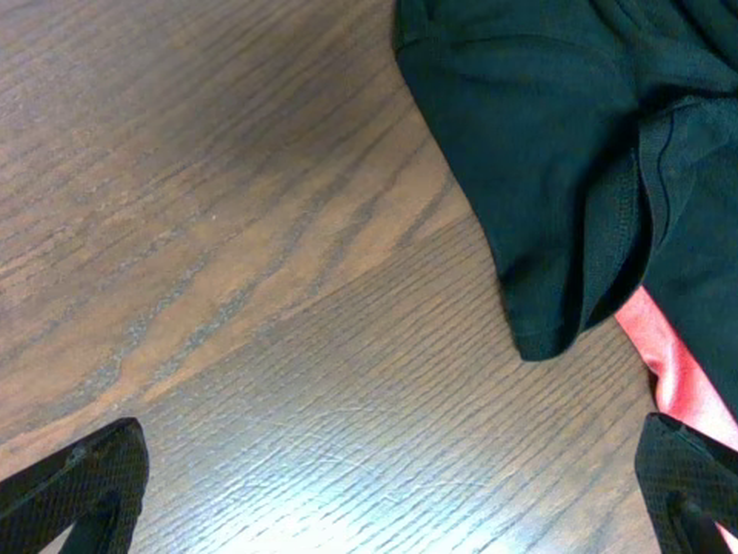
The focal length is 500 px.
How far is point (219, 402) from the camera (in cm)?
23.4
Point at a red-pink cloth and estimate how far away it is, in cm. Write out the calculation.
Position in the image: (688, 399)
Edges: (656, 404), (703, 374)
Size in the image = √((703 - 656)² + (404 - 374)²) = 56 px
Physical size ≈ 2.8 cm
Depth = focal length × physical size / size in the image = 500 × 2.8 / 56 = 25.0 cm
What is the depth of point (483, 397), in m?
0.246
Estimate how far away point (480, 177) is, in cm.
25.1
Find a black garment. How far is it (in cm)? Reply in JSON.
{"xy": [657, 128], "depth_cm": 23.6}
